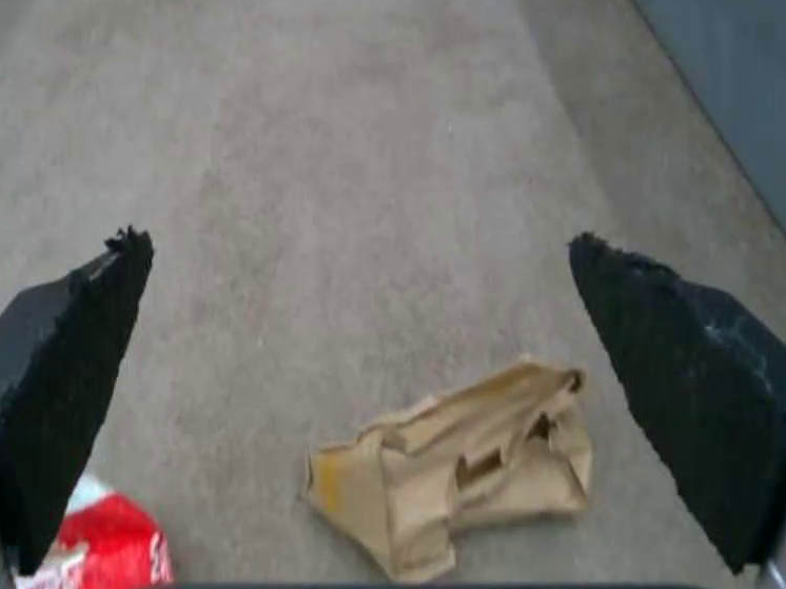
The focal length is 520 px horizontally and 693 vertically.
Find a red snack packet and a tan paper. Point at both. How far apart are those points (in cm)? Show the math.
Red snack packet: pixel (110, 549), depth ≈ 31.1 cm
Tan paper: pixel (496, 452), depth ≈ 31.2 cm
Offset across the image ≈ 24.0 cm
Depth offset = 31.2 − 31.1 = 0.1 cm
Distance = √(offset across the image² + depth offset²) = √(24.0² + 0.1²) = 24.0 cm
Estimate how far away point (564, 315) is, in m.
0.401
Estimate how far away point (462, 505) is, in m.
0.310
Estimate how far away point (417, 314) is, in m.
0.422
